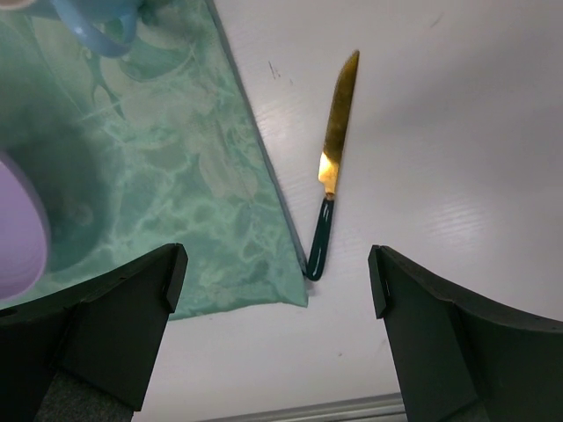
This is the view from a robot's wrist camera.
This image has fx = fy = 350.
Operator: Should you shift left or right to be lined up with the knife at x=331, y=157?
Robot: Right.
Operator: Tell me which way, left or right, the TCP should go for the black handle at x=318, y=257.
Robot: Right.
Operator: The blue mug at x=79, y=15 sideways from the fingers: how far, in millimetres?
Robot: Left: 116 mm.
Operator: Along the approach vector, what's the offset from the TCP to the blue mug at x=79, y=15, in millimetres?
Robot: 129 mm.
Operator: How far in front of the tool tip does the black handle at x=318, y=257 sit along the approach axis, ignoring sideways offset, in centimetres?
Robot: 8.8 cm.
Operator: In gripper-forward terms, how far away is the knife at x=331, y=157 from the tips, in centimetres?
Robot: 13.6 cm.
